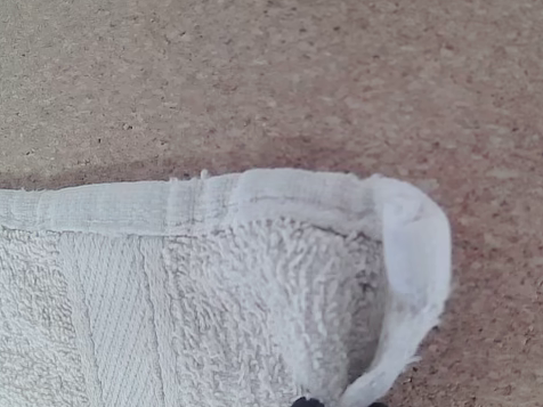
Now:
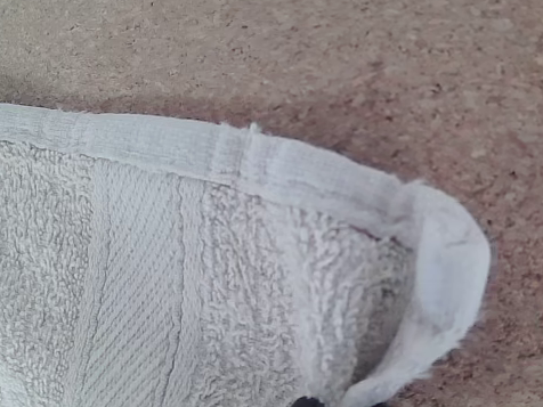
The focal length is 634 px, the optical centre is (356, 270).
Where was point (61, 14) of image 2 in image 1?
[16, 135]
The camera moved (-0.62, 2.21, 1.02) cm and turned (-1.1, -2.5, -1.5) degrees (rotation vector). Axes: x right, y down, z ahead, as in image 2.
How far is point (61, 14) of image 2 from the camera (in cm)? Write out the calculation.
Same point in image 1: (16, 135)
Lens distortion: too large to triangulate
Depth ≈ 11.6 cm
